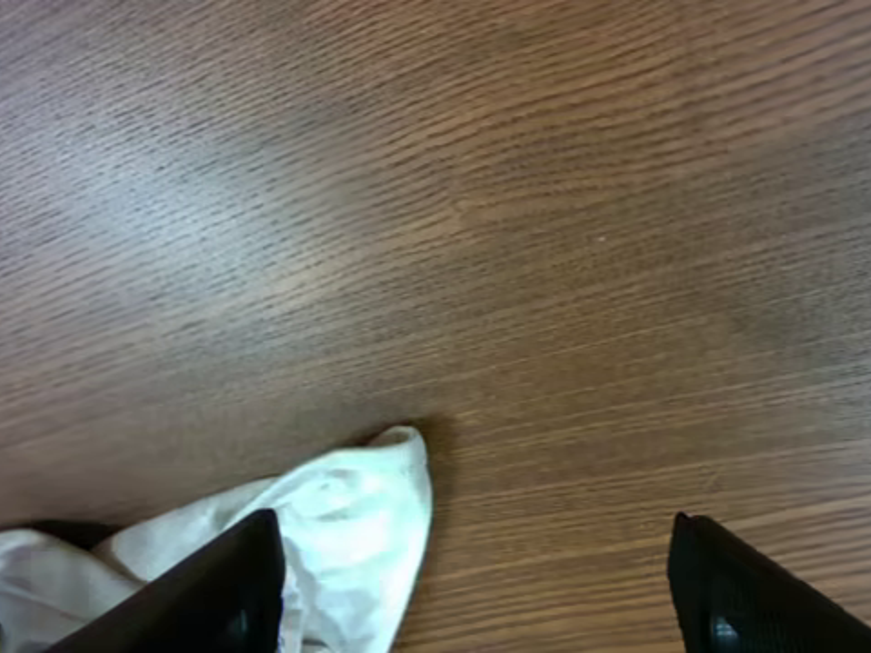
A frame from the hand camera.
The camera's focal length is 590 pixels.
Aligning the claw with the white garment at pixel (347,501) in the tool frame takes 5.2 cm left and 7.5 cm down.
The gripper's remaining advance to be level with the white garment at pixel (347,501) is 9.4 cm.
